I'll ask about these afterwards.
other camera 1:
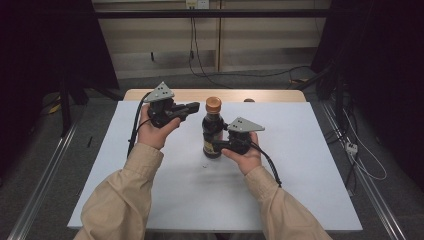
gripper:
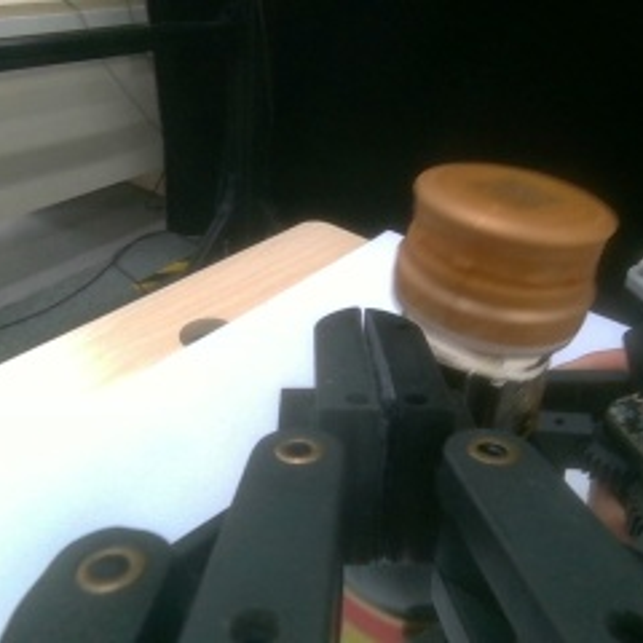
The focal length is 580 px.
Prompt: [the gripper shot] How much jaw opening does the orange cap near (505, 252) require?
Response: roughly 1.5 inches

